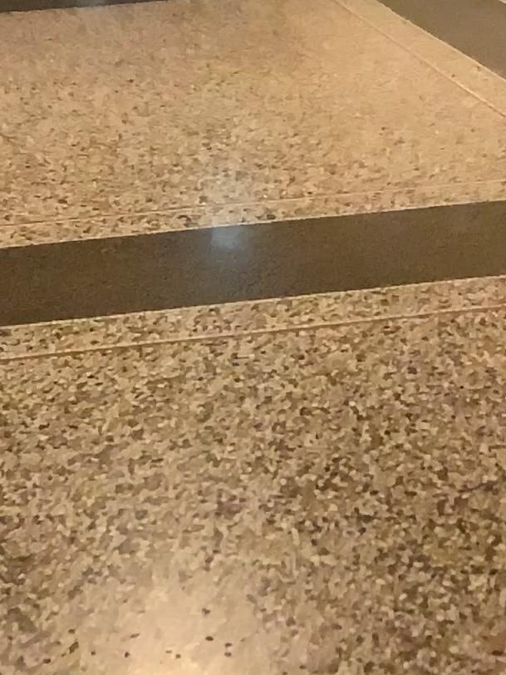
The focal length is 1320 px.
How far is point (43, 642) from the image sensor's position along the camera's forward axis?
76.0 inches

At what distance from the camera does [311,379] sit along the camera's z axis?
2688mm

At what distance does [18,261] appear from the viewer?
333cm

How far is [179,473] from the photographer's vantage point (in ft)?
7.76

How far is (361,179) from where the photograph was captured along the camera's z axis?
386cm

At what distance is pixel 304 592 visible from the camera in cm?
203

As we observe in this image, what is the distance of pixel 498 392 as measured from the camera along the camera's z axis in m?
2.61

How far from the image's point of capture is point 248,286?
314 cm
